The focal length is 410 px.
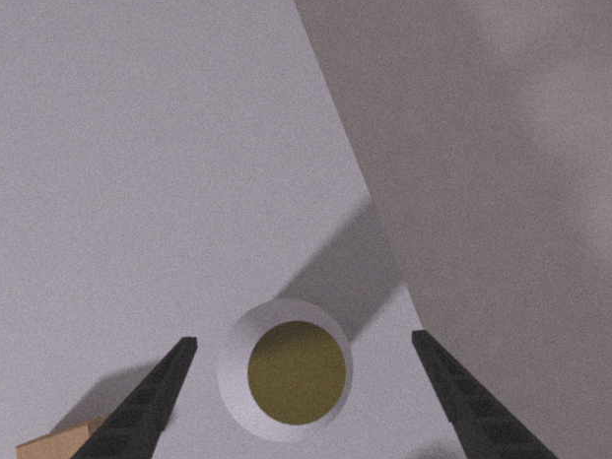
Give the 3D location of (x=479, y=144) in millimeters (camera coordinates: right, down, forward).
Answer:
(536, -263, 1265)

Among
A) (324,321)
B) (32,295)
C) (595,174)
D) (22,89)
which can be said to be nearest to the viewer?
(324,321)

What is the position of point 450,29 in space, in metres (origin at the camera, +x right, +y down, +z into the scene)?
(0.490, -0.678, 1.385)

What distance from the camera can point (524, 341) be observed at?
1100 mm

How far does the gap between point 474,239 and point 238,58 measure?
3.364 feet

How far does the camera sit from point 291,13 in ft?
1.069

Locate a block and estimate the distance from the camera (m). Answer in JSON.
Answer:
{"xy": [56, 445], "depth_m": 0.193}

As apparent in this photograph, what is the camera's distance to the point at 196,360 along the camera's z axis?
0.243 metres

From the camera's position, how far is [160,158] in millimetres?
277

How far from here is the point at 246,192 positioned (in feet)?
0.911

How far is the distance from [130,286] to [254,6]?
0.765 ft

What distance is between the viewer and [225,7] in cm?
32.0

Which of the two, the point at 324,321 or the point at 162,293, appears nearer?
the point at 324,321

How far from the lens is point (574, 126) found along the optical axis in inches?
52.36

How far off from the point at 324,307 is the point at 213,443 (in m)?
0.101

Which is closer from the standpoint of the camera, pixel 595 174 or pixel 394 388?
pixel 394 388

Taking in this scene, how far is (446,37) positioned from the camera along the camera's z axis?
4.499 ft

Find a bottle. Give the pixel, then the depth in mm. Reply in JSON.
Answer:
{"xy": [285, 369], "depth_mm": 123}

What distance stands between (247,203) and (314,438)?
152 mm
